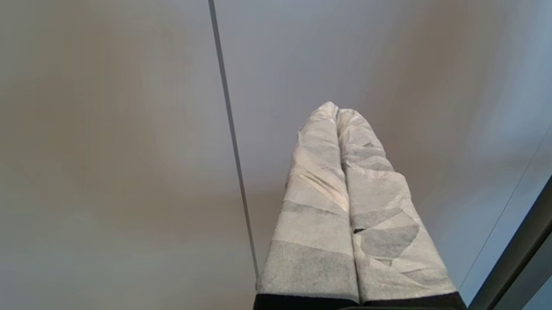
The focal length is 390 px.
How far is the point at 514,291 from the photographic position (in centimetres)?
82.2

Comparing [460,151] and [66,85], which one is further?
[460,151]

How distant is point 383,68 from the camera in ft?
1.32

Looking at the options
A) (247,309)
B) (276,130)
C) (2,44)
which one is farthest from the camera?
(247,309)

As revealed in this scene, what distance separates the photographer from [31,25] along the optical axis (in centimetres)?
31.4

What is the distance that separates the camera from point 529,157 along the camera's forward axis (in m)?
0.57

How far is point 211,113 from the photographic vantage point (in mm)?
408

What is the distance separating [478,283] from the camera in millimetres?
899

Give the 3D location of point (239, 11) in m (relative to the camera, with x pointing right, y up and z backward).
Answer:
(-0.032, 0.125, -0.334)

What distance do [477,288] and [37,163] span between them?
0.95 meters

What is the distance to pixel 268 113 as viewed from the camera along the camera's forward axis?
1.380 feet

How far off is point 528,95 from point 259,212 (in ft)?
1.27

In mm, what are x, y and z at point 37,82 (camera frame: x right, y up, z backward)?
(-209, 64, -350)

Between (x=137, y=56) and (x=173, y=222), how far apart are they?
9.84 inches

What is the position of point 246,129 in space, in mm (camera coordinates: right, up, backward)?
(-32, 28, -432)

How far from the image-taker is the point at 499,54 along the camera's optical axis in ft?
1.36

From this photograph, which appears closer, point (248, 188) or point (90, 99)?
point (90, 99)

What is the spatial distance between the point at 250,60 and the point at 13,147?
0.815 ft

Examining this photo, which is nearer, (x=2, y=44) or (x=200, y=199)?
(x=2, y=44)

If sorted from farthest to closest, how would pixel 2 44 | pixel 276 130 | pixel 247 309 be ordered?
pixel 247 309 > pixel 276 130 > pixel 2 44

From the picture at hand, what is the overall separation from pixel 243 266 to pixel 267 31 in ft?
1.36

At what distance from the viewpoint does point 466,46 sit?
0.40m

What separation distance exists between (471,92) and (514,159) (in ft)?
0.63
